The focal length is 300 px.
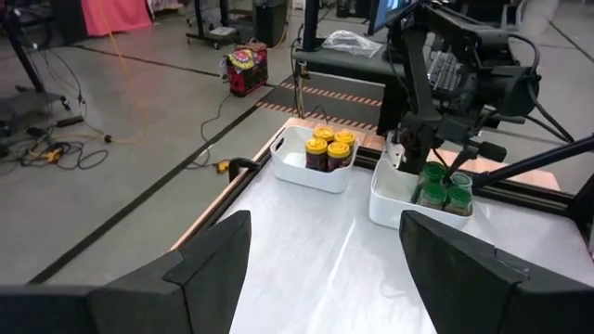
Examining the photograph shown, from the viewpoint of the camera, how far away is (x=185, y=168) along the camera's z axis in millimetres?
2164

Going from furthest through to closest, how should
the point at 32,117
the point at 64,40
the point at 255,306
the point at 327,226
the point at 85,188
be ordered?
1. the point at 64,40
2. the point at 32,117
3. the point at 85,188
4. the point at 327,226
5. the point at 255,306

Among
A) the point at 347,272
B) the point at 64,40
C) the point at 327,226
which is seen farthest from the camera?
the point at 64,40

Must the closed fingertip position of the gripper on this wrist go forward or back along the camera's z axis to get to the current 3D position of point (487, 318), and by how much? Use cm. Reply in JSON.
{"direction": "back", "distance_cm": 4.5}

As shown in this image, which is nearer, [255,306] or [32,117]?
[255,306]

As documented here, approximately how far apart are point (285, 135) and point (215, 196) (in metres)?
1.278

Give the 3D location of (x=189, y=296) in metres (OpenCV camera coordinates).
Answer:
(-0.022, 0.026, 0.061)

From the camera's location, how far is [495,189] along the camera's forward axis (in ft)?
2.372

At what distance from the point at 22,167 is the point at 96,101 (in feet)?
3.603

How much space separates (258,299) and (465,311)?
0.479 m

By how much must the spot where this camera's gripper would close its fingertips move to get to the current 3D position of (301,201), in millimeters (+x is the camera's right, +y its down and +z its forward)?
(-7, 54, 581)

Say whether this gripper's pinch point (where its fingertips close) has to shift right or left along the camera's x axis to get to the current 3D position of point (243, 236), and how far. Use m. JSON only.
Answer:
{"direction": "left", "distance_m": 0.028}

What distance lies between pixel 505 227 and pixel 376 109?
2.437 m

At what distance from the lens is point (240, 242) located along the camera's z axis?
9.3cm

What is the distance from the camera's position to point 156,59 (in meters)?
4.004

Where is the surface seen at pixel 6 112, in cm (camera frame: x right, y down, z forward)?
(-243.7, -47.7, 247.9)

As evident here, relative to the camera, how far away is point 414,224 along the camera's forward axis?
95 millimetres

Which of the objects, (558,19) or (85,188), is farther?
(558,19)

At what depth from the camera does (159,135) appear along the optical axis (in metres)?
2.506

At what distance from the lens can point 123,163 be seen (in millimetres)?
2190

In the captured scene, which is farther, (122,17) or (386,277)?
(122,17)

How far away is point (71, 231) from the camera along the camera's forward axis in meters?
1.680

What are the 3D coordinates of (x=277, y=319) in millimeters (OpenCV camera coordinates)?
(-35, 237, 474)

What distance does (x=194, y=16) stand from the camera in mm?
5542

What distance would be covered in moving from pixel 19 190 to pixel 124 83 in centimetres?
183.6

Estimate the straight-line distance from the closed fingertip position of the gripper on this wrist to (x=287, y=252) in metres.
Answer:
0.489

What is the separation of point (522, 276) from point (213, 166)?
7.336ft
